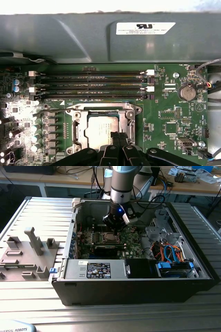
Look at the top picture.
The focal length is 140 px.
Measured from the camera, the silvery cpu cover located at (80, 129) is 17.8 cm away.
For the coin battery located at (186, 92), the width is 2.3 cm.
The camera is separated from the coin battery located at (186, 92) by 18.0 cm.
